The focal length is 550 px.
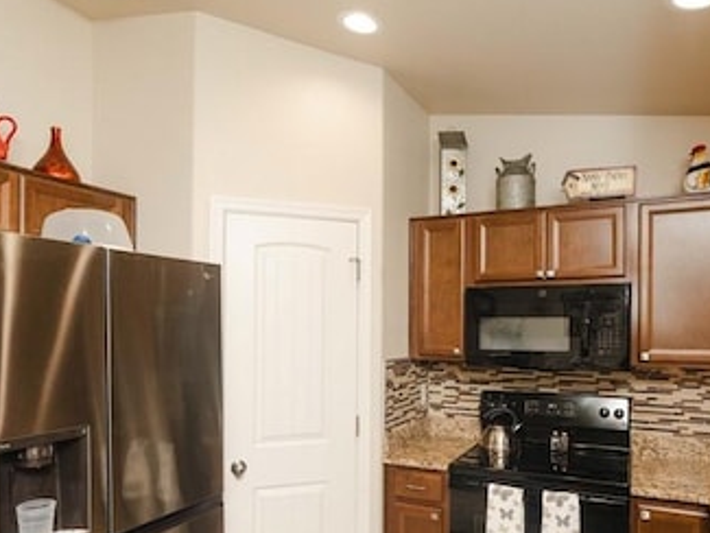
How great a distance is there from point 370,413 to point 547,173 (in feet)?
5.44

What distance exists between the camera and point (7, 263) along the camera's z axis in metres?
1.53

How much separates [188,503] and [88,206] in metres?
1.21

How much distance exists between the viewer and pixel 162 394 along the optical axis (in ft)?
6.36

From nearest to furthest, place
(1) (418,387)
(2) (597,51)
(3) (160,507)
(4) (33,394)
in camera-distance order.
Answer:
(4) (33,394), (3) (160,507), (2) (597,51), (1) (418,387)

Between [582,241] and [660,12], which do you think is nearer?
[660,12]

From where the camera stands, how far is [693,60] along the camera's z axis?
2344 mm

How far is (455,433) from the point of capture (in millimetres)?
3104

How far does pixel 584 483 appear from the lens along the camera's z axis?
213 cm

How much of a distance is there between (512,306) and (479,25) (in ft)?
4.14

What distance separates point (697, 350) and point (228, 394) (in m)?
2.08

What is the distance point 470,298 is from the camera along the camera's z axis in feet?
9.27

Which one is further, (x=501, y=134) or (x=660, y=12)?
(x=501, y=134)

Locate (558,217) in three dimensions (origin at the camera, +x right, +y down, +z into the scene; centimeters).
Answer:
(100, -22, 267)

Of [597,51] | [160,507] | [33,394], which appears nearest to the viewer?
[33,394]

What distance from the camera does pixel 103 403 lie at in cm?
173

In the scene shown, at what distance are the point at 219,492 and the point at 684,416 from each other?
224 centimetres

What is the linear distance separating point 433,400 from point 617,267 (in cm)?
129

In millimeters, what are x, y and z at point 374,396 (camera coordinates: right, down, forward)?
(101, 633, 2582)

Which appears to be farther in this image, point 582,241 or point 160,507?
point 582,241

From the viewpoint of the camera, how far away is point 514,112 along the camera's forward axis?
3.13 meters

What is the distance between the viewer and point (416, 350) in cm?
296

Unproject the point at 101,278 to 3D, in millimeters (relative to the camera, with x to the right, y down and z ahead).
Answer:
(-778, 51, 1772)
